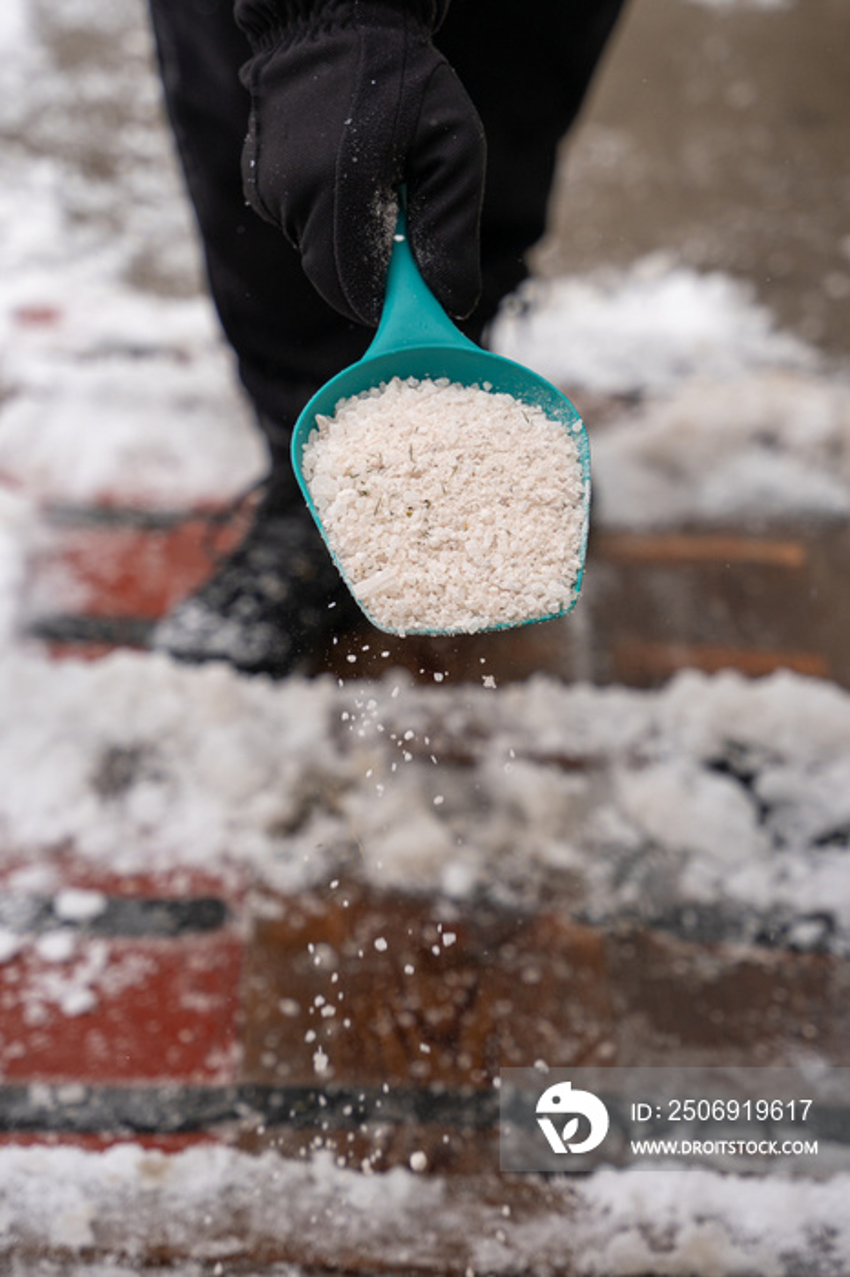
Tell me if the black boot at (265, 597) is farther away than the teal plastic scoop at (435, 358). Yes
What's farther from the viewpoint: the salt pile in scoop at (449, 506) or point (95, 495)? Point (95, 495)
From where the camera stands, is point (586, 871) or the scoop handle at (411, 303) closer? The scoop handle at (411, 303)
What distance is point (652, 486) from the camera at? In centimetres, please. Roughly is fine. Approx. 106 centimetres
